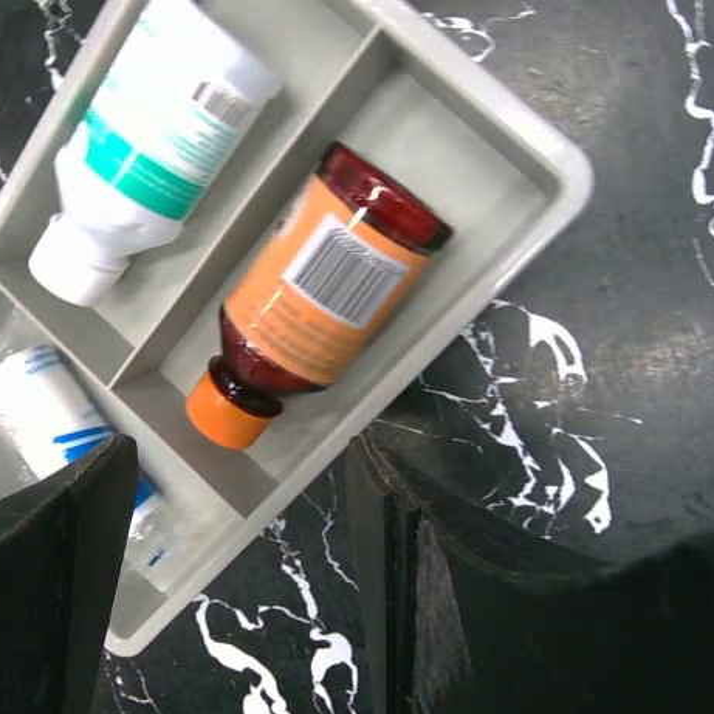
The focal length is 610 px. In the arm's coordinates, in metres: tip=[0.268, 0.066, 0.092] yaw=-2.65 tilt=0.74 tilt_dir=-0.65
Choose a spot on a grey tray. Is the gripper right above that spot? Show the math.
Grey tray: at (377, 81)
Where the gripper would land: (292, 403)
Error right in the image ≈ 0.016 m
Error up in the image ≈ 0.098 m
Image right, in the arm's axes = (cos(yaw), sin(yaw)) = (cos(-2.65), sin(-2.65)) = (-0.882, -0.472)
Image up, in the arm's axes = (-sin(yaw), cos(yaw)) = (0.472, -0.882)
Move = error right × image right + error up × image up = 0.016 × (-0.882, -0.472) + 0.098 × (0.472, -0.882) = (0.032, -0.094) m
Goal = tip + move = (0.268, 0.066) + (0.032, -0.094) = (0.300, -0.028) m
Distance to move = √(0.032² + (-0.094)²) = 0.099 m
Lined up (within 0.02 m)? 0.099 ≥ 0.02, so no
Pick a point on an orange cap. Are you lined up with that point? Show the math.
Orange cap: at (219, 418)
Where the gripper would land: (292, 403)
Error right in the image ≈ -0.025 m
Error up in the image ≈ -0.007 m
Image right, in the arm's axes = (cos(yaw), sin(yaw)) = (cos(-2.65), sin(-2.65)) = (-0.882, -0.472)
Image up, in the arm's axes = (-sin(yaw), cos(yaw)) = (0.472, -0.882)
Move = error right × image right + error up × image up = -0.025 × (-0.882, -0.472) + (-0.007) × (0.472, -0.882) = (0.019, 0.018) m
Goal = tip + move = (0.268, 0.066) + (0.019, 0.018) = (0.287, 0.084) m
Distance to move = √(0.019² + 0.018²) = 0.026 m
Lined up (within 0.02 m)? 0.026 ≥ 0.02, so no
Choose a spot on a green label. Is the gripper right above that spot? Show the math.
Green label: at (126, 169)
Where the gripper would land: (292, 403)
Error right in the image ≈ -0.049 m
Error up in the image ≈ 0.069 m
Image right, in the arm's axes = (cos(yaw), sin(yaw)) = (cos(-2.65), sin(-2.65)) = (-0.882, -0.472)
Image up, in the arm's axes = (-sin(yaw), cos(yaw)) = (0.472, -0.882)
Move = error right × image right + error up × image up = -0.049 × (-0.882, -0.472) + 0.069 × (0.472, -0.882) = (0.076, -0.038) m
Goal = tip + move = (0.268, 0.066) + (0.076, -0.038) = (0.344, 0.028) m
Distance to move = √(0.076² + (-0.038)²) = 0.085 m
Lined up (within 0.02 m)? 0.085 ≥ 0.02, so no
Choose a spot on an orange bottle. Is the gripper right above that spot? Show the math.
Orange bottle: at (357, 239)
Where the gripper would land: (292, 403)
Error right in the image ≈ 0.020 m
Error up in the image ≈ 0.050 m
Image right, in the arm's axes = (cos(yaw), sin(yaw)) = (cos(-2.65), sin(-2.65)) = (-0.882, -0.472)
Image up, in the arm's axes = (-sin(yaw), cos(yaw)) = (0.472, -0.882)
Move = error right × image right + error up × image up = 0.020 × (-0.882, -0.472) + 0.050 × (0.472, -0.882) = (0.006, -0.054) m
Goal = tip + move = (0.268, 0.066) + (0.006, -0.054) = (0.274, 0.012) m
Distance to move = √(0.006² + (-0.054)²) = 0.054 m
Lined up (within 0.02 m)? 0.054 ≥ 0.02, so no
